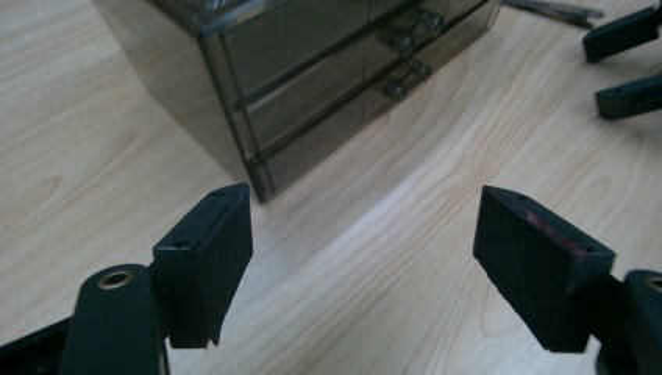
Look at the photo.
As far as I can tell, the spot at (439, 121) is 26.8 cm from the camera.
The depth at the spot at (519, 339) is 20.5 cm.
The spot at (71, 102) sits 23.3 cm from the camera.
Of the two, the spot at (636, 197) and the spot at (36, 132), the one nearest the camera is the spot at (36, 132).
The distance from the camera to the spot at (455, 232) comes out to 23.0 cm.
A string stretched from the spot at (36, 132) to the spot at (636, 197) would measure 39.8 cm.
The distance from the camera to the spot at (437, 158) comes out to 25.3 cm.
